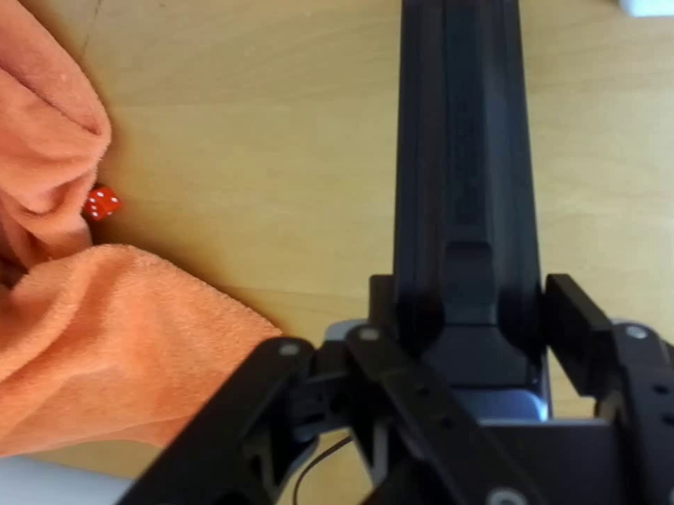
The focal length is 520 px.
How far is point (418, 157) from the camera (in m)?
0.161
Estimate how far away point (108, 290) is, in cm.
32.3
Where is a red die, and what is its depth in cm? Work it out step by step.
Pixel: (101, 204)
Edges: (86, 215), (113, 192)
Apparent span = √((113 − 86)² + (215 − 192)²) = 35 px
Real span ≈ 2.4 cm
Depth = focal length × real span / apparent span = 520 × 2.4 / 35 = 35.7 cm
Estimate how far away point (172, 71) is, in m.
0.304
